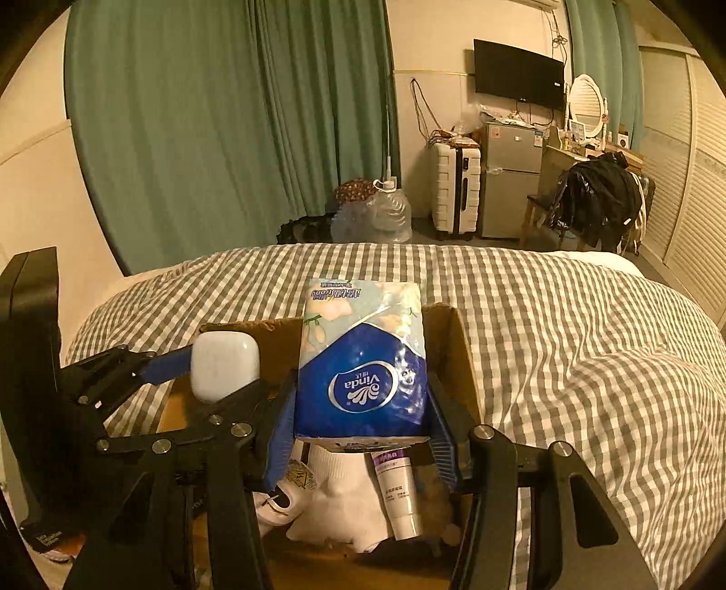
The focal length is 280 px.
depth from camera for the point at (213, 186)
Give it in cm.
Roughly 112.3 centimeters
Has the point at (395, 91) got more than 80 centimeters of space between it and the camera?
Yes
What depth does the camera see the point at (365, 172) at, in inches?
Roughly 78.9 inches
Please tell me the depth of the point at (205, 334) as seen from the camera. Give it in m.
Roughly 0.161 meters
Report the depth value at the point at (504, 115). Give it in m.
Roughly 1.427 meters
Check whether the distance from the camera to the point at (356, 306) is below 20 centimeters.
Yes
